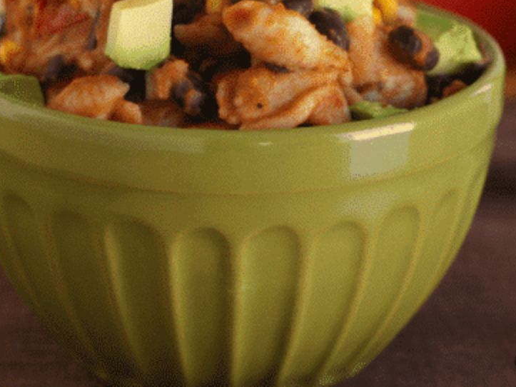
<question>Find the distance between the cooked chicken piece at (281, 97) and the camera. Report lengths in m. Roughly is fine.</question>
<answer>about 0.31 m</answer>
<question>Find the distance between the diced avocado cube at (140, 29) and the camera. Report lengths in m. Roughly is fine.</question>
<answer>about 0.31 m</answer>
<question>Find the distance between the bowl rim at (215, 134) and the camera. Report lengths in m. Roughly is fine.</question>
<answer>about 0.30 m</answer>
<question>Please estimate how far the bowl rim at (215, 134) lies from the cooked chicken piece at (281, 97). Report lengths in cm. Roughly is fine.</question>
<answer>about 2 cm</answer>
